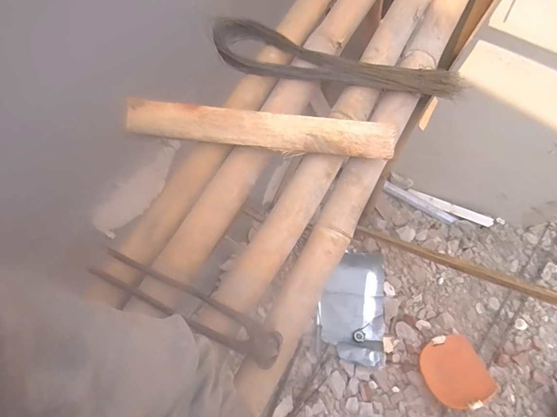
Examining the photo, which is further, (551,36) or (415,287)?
(415,287)

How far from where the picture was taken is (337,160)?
1.856 ft

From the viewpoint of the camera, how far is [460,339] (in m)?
2.09

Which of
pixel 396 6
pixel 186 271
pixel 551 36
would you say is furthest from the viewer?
pixel 551 36

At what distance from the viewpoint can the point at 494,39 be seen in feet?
4.60

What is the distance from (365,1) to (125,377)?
69.5cm

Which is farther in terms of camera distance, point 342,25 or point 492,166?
point 492,166

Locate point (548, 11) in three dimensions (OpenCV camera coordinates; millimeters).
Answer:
(939, -686, 1248)

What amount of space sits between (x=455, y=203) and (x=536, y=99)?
932 mm

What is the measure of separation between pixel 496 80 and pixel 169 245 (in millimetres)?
1591

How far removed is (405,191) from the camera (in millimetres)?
2431

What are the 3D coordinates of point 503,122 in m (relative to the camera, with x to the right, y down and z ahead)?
(1.075, -0.411, 1.708)

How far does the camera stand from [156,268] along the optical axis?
54.7 centimetres

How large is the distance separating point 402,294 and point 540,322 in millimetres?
736

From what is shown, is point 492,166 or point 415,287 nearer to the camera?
point 492,166

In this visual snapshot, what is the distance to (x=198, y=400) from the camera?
0.28 m

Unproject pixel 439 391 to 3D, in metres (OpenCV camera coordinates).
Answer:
(0.914, 1.041, 2.039)

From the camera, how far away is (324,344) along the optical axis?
86.06 inches

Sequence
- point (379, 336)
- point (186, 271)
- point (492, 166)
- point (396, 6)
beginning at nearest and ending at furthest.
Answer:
1. point (186, 271)
2. point (396, 6)
3. point (492, 166)
4. point (379, 336)

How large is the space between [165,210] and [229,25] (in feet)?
1.06

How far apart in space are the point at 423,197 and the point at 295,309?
2137 millimetres

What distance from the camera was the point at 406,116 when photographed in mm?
590

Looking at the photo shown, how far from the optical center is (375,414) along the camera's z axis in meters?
2.08
